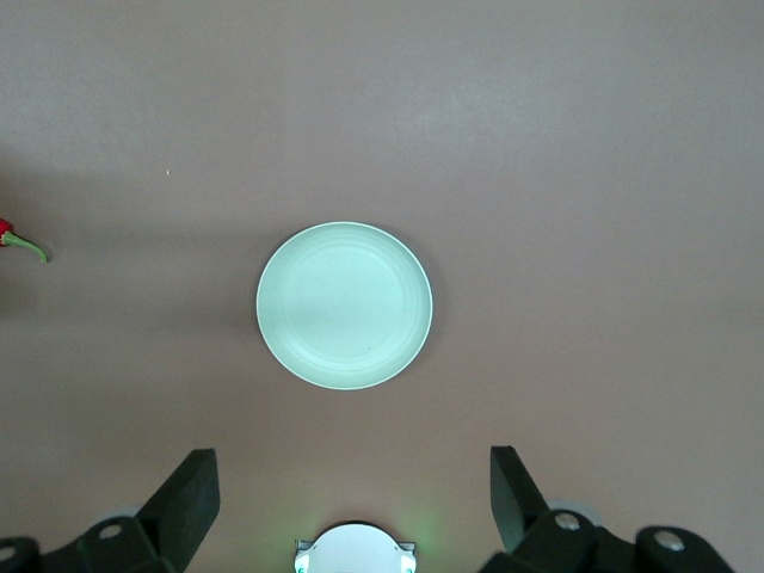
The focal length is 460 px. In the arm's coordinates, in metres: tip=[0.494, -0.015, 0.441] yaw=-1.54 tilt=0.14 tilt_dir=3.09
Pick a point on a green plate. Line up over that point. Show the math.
Green plate: at (343, 291)
Where the gripper would land: (376, 249)
Error right in the picture ≈ -0.045 m
Error up in the picture ≈ -0.055 m
Picture right, in the arm's axes = (cos(yaw), sin(yaw)) = (cos(-1.54), sin(-1.54)) = (0.031, -1.000)
Picture up, in the arm's axes = (-sin(yaw), cos(yaw)) = (1.000, 0.031)
Move = error right × picture right + error up × picture up = -0.045 × (0.031, -1.000) + (-0.055) × (1.000, 0.031) = (-0.056, 0.043) m
Target = tip + move = (0.494, -0.015) + (-0.056, 0.043) = (0.438, 0.028) m
Length of the move = √((-0.056)² + 0.043²) = 0.071 m
Lined up already (within 0.02 m)? 0.071 ≥ 0.02, so no
